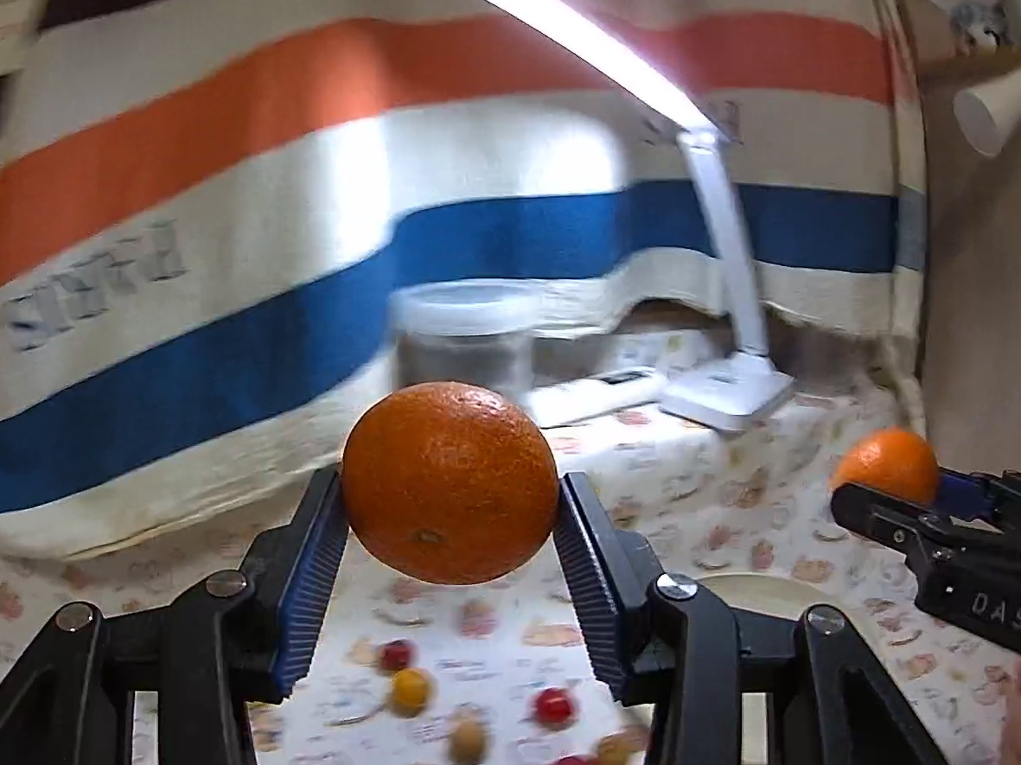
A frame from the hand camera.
**To bring the orange seen at (x=449, y=480) to the printed cloth seen at (x=147, y=78), is the motion to the right or to the left in the image?
A. right
B. left**
B.

**Toward the plastic tub seen at (x=469, y=332), does the orange seen at (x=449, y=480) need to move up or down in the image?
A. down
B. up**
B.

**Depth from the camera, the orange seen at (x=449, y=480) as reference: is the printed cloth seen at (x=147, y=78) farther or closer?
A. farther
B. closer**
A.

